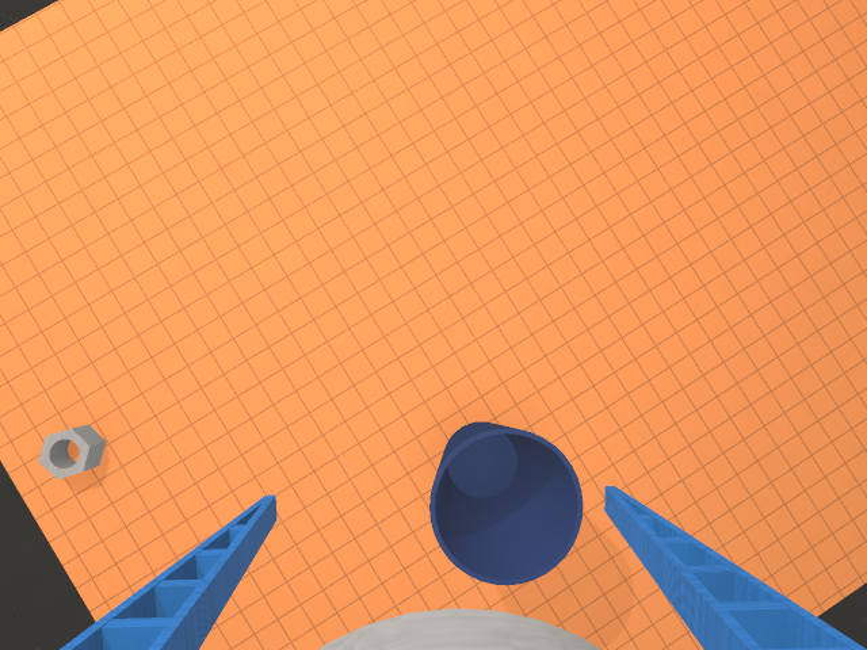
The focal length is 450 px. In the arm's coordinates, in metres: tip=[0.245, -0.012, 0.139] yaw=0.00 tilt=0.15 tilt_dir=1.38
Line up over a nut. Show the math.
Nut: pixel (61, 457)
Going straight down, the gripper lands at: (427, 409)
Gap right in the picture ≈ -0.269 m
Gap up in the picture ≈ -0.026 m
Picture right, in the arm's axes = (cos(yaw), sin(yaw)) = (cos(0.00), sin(0.00)) = (1.000, 0.000)
Picture up, in the arm's axes = (-sin(yaw), cos(yaw)) = (0.000, 1.000)
Move = gap right × picture right + gap up × picture up = -0.269 × (1.000, 0.000) + (-0.026) × (0.000, 1.000) = (-0.269, -0.026) m
New position = tip + move = (0.245, -0.012) + (-0.269, -0.026) = (-0.024, -0.038) m
Length of the move = √((-0.269)² + (-0.026)²) = 0.270 m
Lined up to begin with (within 0.02 m)? 0.270 ≥ 0.02, so no
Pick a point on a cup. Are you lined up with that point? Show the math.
Cup: pixel (504, 504)
Going straight down, the gripper lands at: (427, 409)
Gap right in the picture ≈ 0.054 m
Gap up in the picture ≈ -0.067 m
Picture right, in the arm's axes = (cos(yaw), sin(yaw)) = (cos(0.00), sin(0.00)) = (1.000, 0.000)
Picture up, in the arm's axes = (-sin(yaw), cos(yaw)) = (0.000, 1.000)
Move = gap right × picture right + gap up × picture up = 0.054 × (1.000, 0.000) + (-0.067) × (0.000, 1.000) = (0.054, -0.067) m
New position = tip + move = (0.245, -0.012) + (0.054, -0.067) = (0.299, -0.079) m
Length of the move = √(0.054² + (-0.067)²) = 0.086 m
Lined up (within 0.02 m)? 0.086 ≥ 0.02, so no
